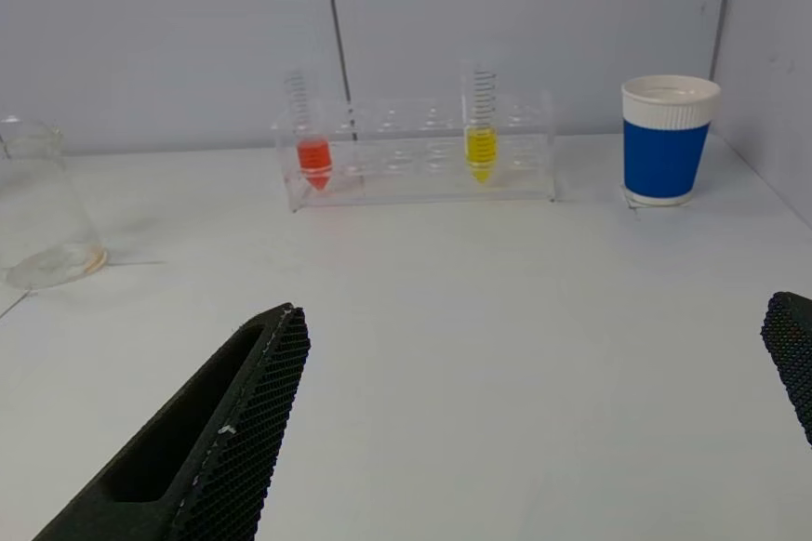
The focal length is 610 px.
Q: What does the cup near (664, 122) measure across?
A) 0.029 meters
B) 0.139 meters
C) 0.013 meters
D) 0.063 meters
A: D
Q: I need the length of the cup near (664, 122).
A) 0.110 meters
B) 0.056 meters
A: A
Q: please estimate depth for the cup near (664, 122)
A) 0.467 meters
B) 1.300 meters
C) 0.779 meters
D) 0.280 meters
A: A
